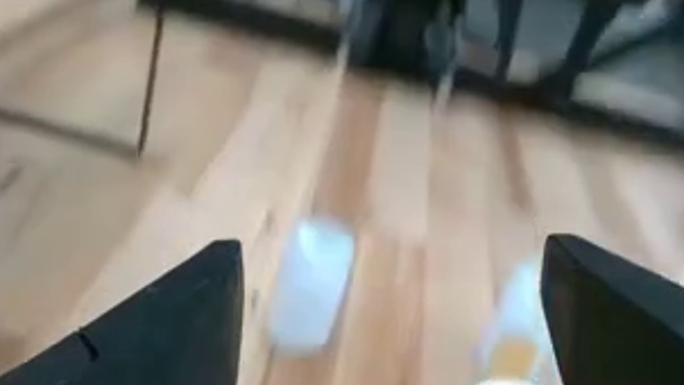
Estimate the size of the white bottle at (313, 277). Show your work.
Physical size ≈ 6.8 cm
Edge pixels: (289, 351), (332, 220)
Size in the image = √((332 - 289)² + (351 - 220)²) = 138 px
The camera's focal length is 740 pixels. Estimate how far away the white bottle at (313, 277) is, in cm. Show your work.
Distance = focal length · physical size / size in the image = 740 · 6.8 / 138 = 36.5 cm
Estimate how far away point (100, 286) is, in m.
0.370
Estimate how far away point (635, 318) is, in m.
0.079
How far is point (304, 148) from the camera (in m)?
0.562
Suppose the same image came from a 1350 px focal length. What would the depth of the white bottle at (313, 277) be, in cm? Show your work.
Distance = focal length · physical size / size in the image = 1350 · 6.8 / 138 = 66.5 cm
